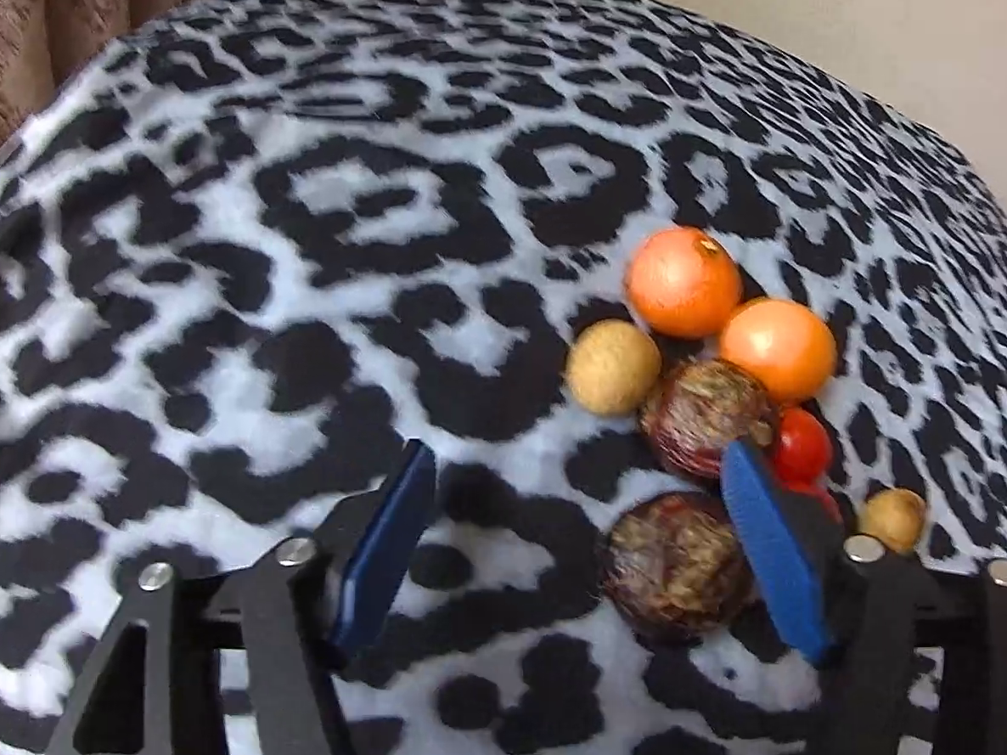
Q: To set a block down between the red tomato at pixel (804,452) and the small brown fruit at pixel (616,359) in the image, which side of the red tomato at pixel (804,452) should it go on, left or right?
A) left
B) right
A: A
Q: To push the red tomato at pixel (804,452) closer to the small brown fruit at pixel (616,359), which way in the camera image should the gripper shove it, left or right?
A) left
B) right
A: A
